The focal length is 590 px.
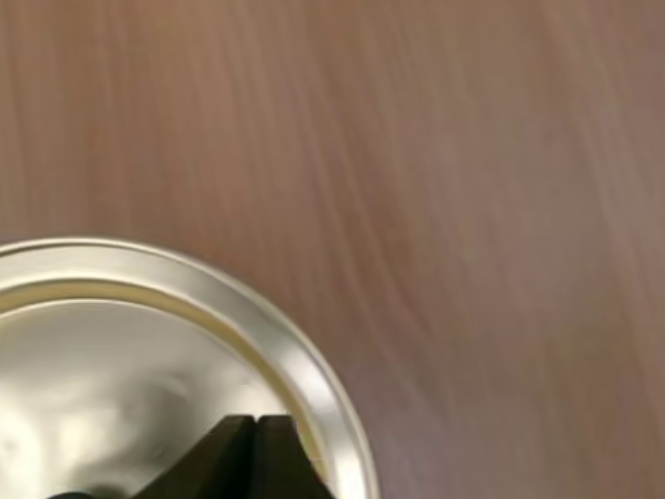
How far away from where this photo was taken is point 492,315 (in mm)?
264

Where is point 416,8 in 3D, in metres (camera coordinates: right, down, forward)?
(0.040, -0.116, 0.292)

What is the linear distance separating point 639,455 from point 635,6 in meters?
0.218

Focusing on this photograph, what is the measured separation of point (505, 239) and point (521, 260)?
0.012 meters

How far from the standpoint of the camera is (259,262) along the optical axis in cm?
25.9

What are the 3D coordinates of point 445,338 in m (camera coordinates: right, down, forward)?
(0.049, 0.039, 0.260)

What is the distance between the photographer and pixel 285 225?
26.4 cm

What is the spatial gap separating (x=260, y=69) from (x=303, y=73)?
0.065 ft

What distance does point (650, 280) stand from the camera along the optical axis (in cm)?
27.5

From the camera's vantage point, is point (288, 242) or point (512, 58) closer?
point (288, 242)

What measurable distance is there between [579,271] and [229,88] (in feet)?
0.593

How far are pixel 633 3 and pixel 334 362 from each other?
0.233 m

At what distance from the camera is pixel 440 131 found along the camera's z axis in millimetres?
280

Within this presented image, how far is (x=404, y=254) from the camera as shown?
0.266 metres

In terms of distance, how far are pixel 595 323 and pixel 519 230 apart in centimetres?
5.4

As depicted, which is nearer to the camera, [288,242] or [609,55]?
[288,242]

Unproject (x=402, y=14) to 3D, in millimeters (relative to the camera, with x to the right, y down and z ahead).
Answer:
(33, -112, 291)

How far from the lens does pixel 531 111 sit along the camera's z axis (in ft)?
0.940

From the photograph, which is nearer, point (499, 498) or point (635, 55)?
point (499, 498)

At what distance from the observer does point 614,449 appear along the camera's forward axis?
0.256 metres

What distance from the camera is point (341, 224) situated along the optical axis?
10.48 inches
